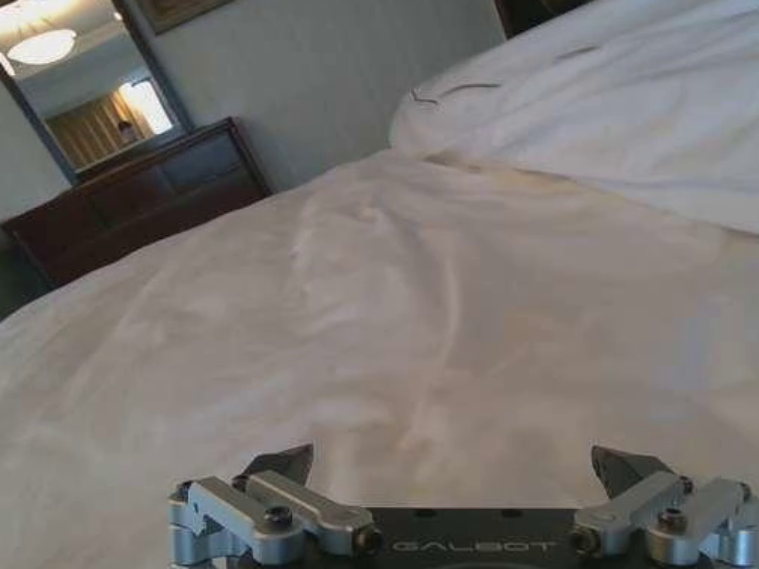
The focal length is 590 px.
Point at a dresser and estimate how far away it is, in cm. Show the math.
Location: (199, 178)
Edge pixels: (27, 256), (250, 154)
Apparent size = √((250 − 27)² + (256 − 154)²) = 245 px
Real size ≈ 114.0 cm
Depth = focal length × real size / apparent size = 590 × 114.0 / 245 = 274.5 cm
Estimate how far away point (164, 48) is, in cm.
298.4
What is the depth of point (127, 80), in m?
2.967
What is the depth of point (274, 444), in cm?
34.6
